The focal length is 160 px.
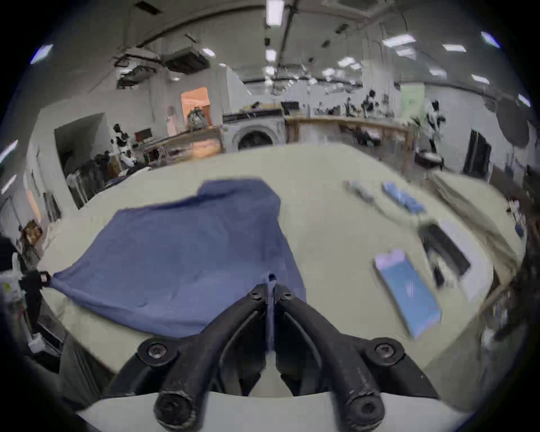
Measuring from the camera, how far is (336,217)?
348 millimetres

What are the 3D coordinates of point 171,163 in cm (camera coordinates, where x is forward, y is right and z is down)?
(179.2, -129.7, -70.0)

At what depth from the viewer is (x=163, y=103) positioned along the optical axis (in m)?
4.11

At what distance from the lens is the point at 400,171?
211.2 centimetres

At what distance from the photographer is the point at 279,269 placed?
241 mm

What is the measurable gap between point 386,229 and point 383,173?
0.39 meters

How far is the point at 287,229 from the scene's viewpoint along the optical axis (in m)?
0.34

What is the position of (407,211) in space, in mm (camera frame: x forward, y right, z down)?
(334, 377, -13)

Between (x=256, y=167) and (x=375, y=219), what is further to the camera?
(x=256, y=167)

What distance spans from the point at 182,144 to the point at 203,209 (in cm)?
158.8

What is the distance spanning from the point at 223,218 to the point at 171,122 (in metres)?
6.89

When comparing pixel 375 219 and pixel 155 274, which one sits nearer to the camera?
pixel 155 274

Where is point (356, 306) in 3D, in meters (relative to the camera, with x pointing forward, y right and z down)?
(0.184, 0.123, 0.130)

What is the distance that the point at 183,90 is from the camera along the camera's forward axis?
4487 millimetres

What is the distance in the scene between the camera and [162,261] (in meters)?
0.28

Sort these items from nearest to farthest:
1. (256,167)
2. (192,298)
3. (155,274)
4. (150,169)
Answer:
(192,298), (155,274), (256,167), (150,169)

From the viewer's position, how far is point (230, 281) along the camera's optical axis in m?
0.23

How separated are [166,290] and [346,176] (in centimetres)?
61.8

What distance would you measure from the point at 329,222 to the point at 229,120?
144.4cm

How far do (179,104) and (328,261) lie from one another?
743.6cm

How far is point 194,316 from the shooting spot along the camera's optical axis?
0.502ft

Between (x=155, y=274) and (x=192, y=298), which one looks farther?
(x=155, y=274)

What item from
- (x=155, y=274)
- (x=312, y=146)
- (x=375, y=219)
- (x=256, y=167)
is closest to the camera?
(x=155, y=274)
